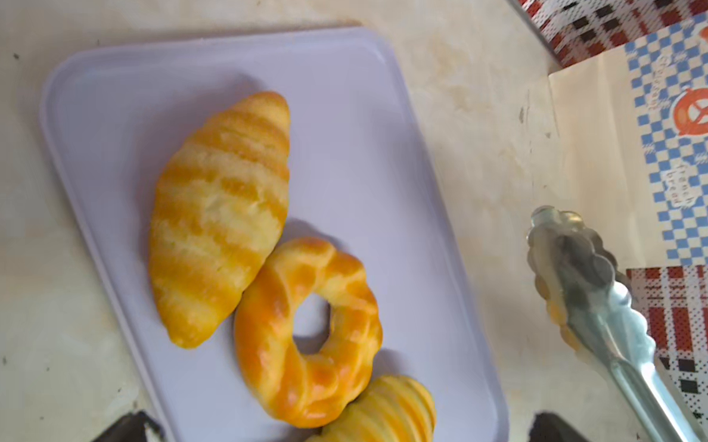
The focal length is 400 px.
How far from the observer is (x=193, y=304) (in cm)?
19.0

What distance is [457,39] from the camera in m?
0.450

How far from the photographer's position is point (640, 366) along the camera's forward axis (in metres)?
0.200

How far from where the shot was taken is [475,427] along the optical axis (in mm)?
378

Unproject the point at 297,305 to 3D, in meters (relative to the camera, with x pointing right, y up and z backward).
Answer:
(-0.034, -0.047, -0.240)

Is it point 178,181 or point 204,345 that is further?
point 204,345

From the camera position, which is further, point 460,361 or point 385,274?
point 460,361

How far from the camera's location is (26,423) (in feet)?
0.552

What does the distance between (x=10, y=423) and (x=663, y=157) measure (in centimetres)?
65.0

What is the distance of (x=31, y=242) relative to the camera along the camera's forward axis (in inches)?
6.91

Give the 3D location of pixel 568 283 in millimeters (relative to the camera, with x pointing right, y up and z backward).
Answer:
(108, -29, -210)

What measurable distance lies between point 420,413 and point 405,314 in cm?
7.7

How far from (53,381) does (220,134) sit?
0.130 m

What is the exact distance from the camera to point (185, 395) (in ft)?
0.691

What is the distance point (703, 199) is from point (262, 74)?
1.735 feet

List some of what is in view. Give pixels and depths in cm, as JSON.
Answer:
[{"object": "croissant", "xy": [219, 218], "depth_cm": 19.0}]

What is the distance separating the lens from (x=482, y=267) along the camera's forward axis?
42.3 cm

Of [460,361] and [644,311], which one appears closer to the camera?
[460,361]
